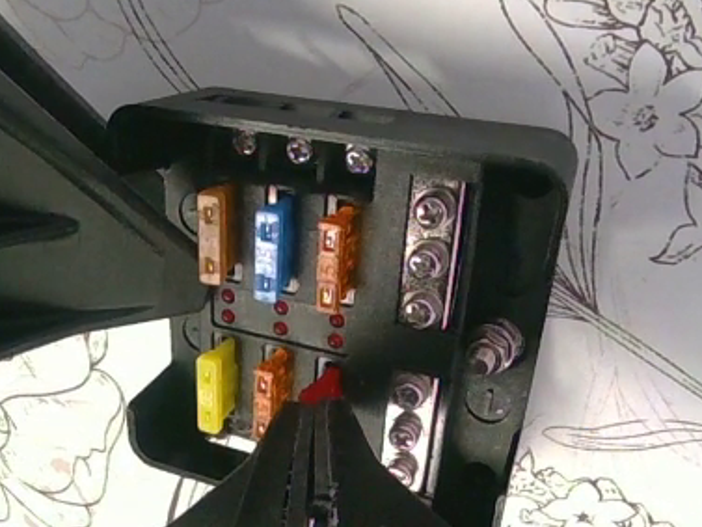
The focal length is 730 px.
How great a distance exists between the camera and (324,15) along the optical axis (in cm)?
15.7

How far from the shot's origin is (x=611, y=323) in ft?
0.517

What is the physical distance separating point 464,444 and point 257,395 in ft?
0.146

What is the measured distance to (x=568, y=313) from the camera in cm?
16.0

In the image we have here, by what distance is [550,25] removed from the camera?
0.470 ft

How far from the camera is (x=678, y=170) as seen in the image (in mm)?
144

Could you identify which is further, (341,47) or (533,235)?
(341,47)

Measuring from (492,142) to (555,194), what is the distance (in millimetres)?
14

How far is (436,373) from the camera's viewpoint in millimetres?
142

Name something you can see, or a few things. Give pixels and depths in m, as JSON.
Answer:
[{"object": "fuse box", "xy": [526, 192], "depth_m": 0.129}, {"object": "small red fuse", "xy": [321, 382], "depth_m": 0.151}]

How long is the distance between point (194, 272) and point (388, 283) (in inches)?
1.59

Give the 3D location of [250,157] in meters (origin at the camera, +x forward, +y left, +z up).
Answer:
(0.146, 0.020, 0.021)

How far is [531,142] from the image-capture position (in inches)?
5.22

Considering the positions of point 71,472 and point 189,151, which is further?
point 71,472

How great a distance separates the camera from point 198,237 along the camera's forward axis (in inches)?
6.14

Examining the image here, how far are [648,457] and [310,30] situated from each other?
12.0 centimetres

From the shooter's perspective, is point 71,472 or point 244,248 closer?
point 244,248

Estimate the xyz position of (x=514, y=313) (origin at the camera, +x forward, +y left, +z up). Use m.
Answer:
(0.137, -0.030, -0.010)
